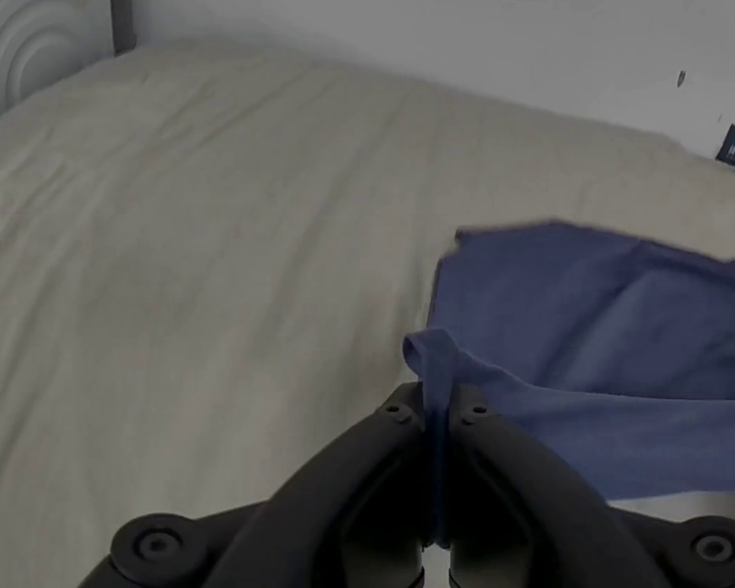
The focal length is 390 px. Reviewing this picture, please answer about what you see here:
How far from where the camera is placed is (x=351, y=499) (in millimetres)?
69

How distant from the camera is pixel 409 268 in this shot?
36.4cm

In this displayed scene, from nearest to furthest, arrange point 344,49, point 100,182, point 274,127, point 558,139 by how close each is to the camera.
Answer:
point 100,182
point 274,127
point 558,139
point 344,49

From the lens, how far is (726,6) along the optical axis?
1.533ft

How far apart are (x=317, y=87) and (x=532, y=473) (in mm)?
747

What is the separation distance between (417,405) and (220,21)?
3.801 feet

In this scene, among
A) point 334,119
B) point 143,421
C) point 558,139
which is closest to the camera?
point 143,421

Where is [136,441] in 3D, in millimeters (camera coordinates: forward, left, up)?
(236, 160, -106)

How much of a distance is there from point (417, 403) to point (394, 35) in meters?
0.944

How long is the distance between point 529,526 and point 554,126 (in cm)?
80.2

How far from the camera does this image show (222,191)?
0.418 m

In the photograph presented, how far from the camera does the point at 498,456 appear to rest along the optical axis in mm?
76

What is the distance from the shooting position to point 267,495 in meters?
0.228

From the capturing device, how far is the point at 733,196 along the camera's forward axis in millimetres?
565

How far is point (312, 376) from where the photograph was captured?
11.24 inches

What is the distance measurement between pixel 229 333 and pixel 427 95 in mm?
638

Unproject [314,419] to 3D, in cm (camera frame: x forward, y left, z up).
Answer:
(26.5, 3.8, -8.7)

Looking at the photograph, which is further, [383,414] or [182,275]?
[182,275]

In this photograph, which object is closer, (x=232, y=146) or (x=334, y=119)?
(x=232, y=146)

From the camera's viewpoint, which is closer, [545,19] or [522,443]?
[522,443]

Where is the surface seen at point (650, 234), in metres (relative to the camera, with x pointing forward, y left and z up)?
(0.436, -0.385, 0.067)

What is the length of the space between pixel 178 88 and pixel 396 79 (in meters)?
0.460

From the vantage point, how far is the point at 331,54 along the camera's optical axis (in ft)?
2.842
